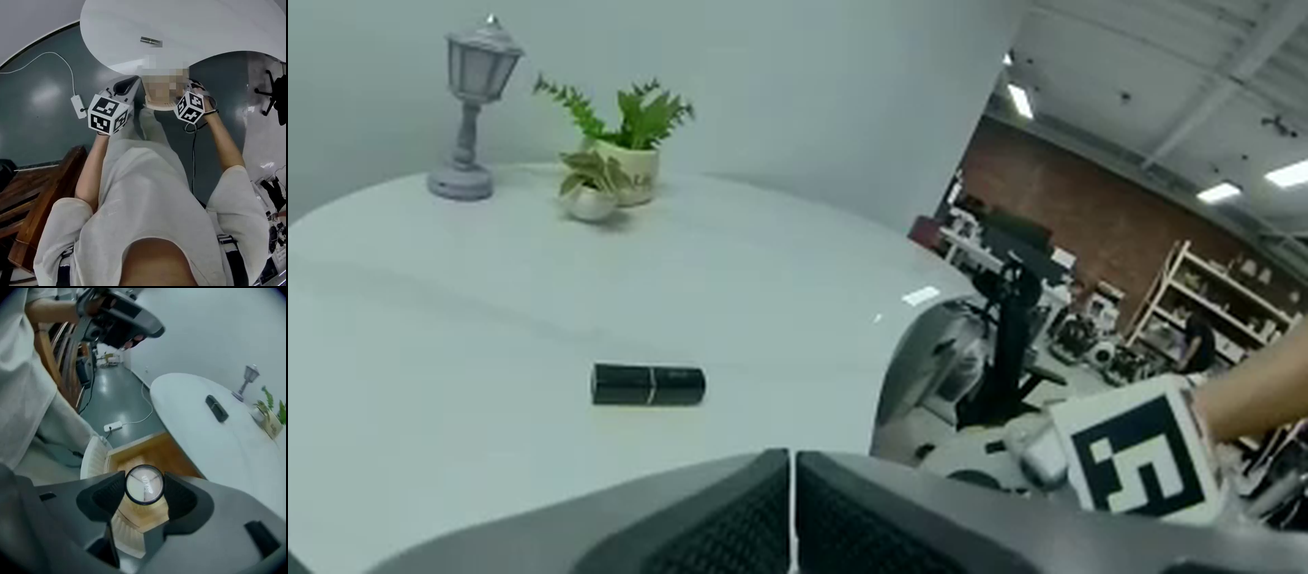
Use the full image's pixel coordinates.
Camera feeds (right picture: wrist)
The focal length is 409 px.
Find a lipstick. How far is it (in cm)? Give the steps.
Pixel: (648, 384)
Edges: (591, 385), (704, 385)
Size in pixels = 704 - 591 = 113 px
Actual size ~ 7.3 cm
Distance = focal length * actual size / size in pixels = 409 * 7.3 / 113 = 26.4 cm
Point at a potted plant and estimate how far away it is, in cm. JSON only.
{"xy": [616, 152], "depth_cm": 50.1}
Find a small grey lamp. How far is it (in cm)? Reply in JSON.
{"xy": [482, 67], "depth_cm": 33.3}
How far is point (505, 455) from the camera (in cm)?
17.7
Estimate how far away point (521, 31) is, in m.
0.472
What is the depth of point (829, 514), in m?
0.085
